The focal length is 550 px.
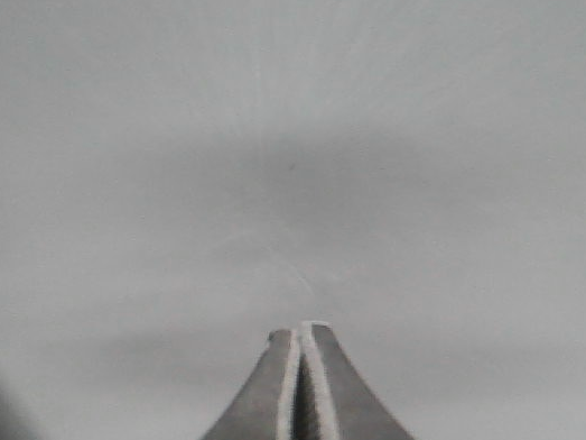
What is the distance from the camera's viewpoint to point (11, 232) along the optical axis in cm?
19.6

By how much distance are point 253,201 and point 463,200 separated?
0.224 feet

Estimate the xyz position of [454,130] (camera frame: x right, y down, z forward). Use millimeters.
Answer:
(49, -27, 168)

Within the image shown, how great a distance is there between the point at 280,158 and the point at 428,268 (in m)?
0.065

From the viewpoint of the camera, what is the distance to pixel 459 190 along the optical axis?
0.177 meters

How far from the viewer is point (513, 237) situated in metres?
0.184

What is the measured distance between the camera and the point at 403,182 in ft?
0.579

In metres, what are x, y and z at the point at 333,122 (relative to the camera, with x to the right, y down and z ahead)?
(0.012, -0.030, 0.168)

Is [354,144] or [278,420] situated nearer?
[278,420]

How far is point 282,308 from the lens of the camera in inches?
8.23

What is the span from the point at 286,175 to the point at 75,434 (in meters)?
0.177

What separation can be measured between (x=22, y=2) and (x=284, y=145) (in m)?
0.087

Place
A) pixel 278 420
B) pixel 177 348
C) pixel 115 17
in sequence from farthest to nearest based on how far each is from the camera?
1. pixel 177 348
2. pixel 115 17
3. pixel 278 420

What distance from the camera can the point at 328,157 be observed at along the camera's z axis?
17.4cm

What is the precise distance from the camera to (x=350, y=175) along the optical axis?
0.176 m

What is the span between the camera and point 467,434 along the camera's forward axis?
0.800ft

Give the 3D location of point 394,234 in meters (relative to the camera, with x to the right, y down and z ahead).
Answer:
(0.034, 0.005, 0.186)

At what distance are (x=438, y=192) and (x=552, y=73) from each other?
0.155ft

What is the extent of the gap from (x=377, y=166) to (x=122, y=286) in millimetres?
104

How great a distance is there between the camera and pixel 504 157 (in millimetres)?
172

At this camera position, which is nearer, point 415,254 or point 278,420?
point 278,420

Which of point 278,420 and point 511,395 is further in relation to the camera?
point 511,395

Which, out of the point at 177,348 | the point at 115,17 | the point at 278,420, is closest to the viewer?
the point at 278,420
